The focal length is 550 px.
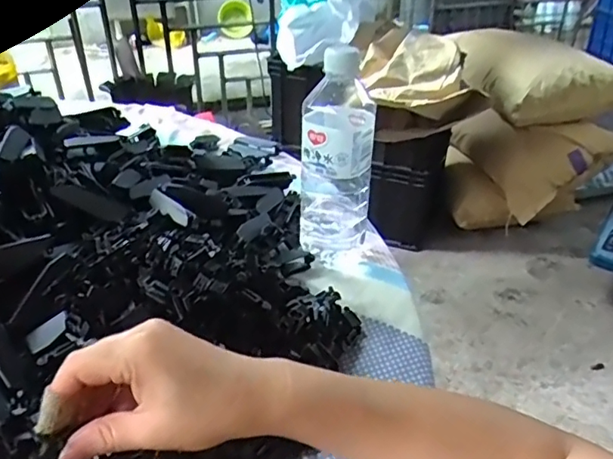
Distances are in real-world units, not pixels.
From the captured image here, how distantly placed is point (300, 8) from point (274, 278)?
5.275 ft

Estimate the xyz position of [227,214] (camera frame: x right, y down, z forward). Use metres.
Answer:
(-0.081, -0.016, 0.563)

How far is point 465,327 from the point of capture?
1.682 metres

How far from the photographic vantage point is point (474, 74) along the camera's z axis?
2292 millimetres

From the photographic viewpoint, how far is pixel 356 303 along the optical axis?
0.509 metres

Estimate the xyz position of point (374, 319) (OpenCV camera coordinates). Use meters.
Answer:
(0.061, 0.081, 0.492)

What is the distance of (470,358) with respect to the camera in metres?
1.586

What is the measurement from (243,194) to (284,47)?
1361mm

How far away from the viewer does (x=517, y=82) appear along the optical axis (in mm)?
2110

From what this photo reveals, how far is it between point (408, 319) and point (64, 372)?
30.2 cm

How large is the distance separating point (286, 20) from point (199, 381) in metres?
1.736

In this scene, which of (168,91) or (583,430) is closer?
(583,430)

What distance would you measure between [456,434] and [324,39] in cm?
168.4

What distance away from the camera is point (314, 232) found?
577mm

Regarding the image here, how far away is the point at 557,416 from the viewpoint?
142.5 centimetres

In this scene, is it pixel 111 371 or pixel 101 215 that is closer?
pixel 111 371

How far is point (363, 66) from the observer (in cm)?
182.6

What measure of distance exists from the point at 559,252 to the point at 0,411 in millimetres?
2117

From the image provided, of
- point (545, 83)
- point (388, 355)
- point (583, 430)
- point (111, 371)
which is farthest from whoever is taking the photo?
point (545, 83)

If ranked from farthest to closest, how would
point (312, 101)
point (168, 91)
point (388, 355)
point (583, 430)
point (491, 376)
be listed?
point (168, 91), point (491, 376), point (583, 430), point (312, 101), point (388, 355)

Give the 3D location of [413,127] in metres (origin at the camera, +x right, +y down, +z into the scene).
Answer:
(0.343, -0.327, 1.757)

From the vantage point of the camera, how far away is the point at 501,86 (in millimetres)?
2250

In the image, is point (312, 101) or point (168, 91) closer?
point (312, 101)
